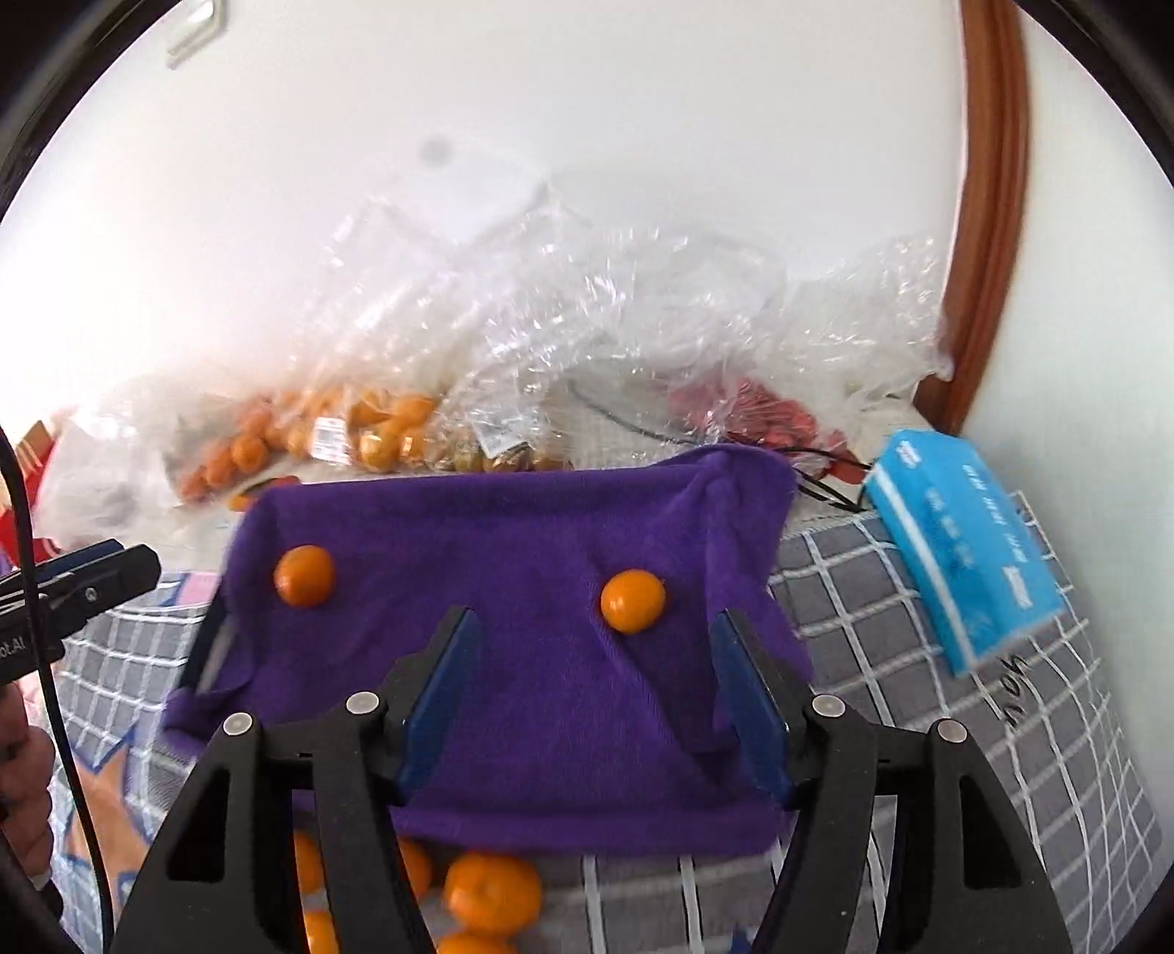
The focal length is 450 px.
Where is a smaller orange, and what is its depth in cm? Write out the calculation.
Position in the image: (632, 601)
Endpoints: (599, 602), (666, 602)
Size in the image = 666 - 599 = 67 px
Real size ≈ 3.4 cm
Distance from the camera = focal length * real size / size in the image = 450 * 3.4 / 67 = 22.8 cm
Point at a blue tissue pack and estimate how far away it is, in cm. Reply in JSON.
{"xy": [962, 543], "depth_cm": 19.1}
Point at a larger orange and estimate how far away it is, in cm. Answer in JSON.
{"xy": [304, 575], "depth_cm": 23.4}
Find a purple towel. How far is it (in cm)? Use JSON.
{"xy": [513, 646], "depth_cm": 23.0}
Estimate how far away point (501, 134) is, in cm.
27.1
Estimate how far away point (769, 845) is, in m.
0.140
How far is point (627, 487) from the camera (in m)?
0.280
